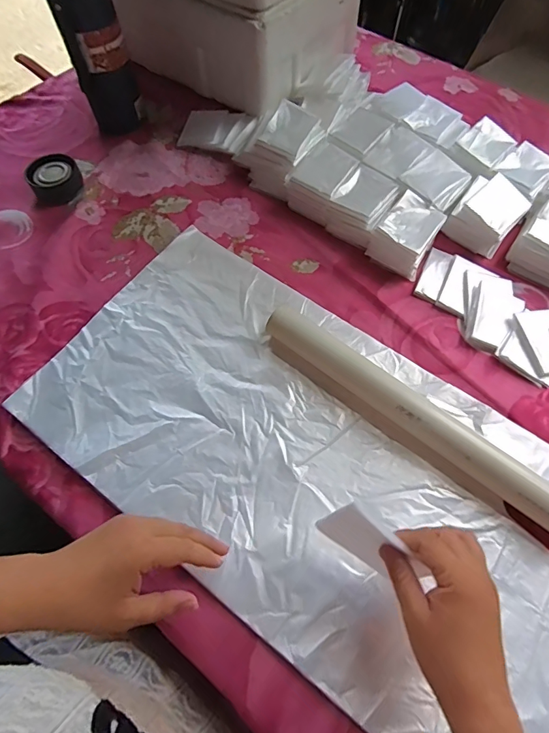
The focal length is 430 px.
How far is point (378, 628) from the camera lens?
38.6 centimetres

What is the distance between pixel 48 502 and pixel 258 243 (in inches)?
15.10

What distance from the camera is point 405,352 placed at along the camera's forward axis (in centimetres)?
50.5

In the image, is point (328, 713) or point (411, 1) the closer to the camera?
point (328, 713)

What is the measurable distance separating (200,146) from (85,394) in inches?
16.00

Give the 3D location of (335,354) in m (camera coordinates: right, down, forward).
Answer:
(0.066, -0.014, 0.458)

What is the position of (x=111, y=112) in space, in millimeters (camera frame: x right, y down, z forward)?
(-244, -382, 639)

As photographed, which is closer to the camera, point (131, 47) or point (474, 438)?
point (474, 438)

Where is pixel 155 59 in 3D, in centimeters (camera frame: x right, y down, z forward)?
(-18.6, -48.3, 65.8)

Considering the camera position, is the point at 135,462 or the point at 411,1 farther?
the point at 411,1

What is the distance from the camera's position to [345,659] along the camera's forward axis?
375 millimetres

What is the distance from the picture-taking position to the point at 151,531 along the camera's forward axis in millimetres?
349

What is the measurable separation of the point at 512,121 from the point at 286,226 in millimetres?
434

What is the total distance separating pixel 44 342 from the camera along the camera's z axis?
0.51 metres

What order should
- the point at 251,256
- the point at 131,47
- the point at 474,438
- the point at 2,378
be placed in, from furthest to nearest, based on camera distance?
the point at 131,47, the point at 251,256, the point at 2,378, the point at 474,438

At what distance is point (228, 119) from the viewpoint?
0.65 m

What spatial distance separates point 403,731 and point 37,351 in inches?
19.62

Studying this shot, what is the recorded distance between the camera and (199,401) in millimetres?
478

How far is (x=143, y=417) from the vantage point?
18.53 inches

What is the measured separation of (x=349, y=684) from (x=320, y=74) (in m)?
0.80

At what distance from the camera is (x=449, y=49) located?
1.50 meters

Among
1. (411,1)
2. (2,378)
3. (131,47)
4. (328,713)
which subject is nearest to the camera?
(328,713)

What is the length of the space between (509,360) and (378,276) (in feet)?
0.61
